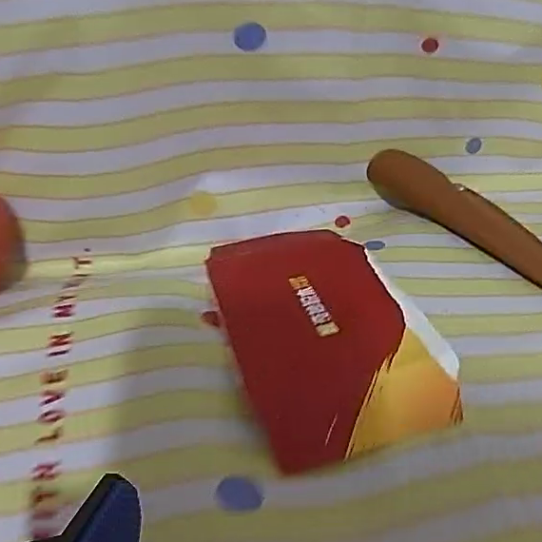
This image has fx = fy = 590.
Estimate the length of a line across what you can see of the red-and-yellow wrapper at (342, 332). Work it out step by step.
True size ≈ 7.5 cm
Edges: (238, 366), (416, 309)
Apparent size = sqrt((416 - 238)^2 + (366 - 309)^2) = 187 px
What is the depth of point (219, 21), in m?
0.236
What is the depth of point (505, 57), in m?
0.301
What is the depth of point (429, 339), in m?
0.222
